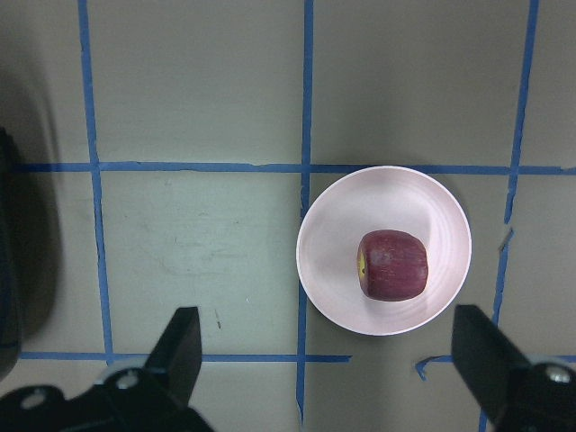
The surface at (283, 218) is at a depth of 49.1 cm.
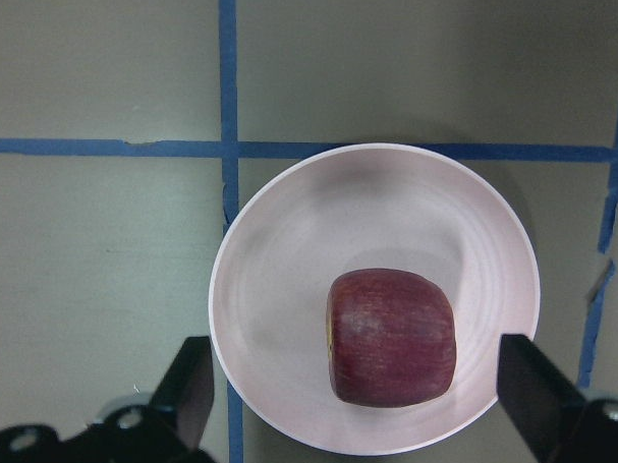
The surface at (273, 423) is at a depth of 29.6 cm.
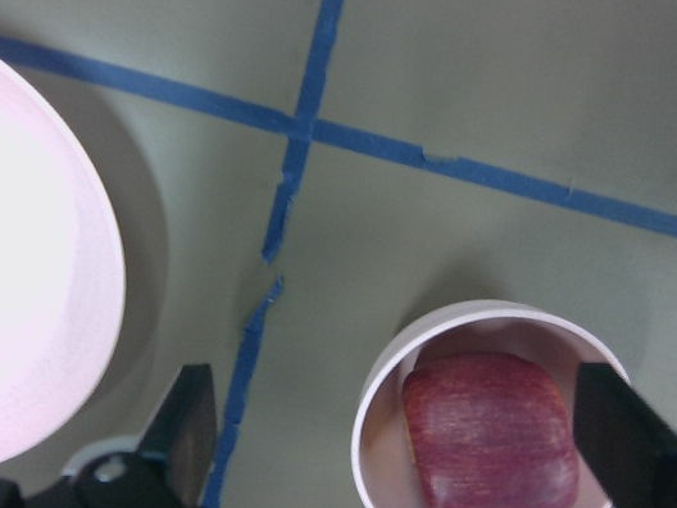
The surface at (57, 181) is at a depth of 25.2 cm.
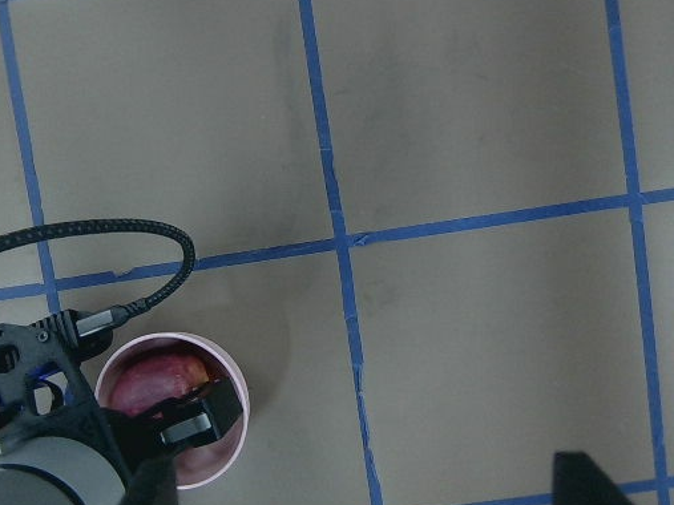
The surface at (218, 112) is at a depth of 49.4 cm.
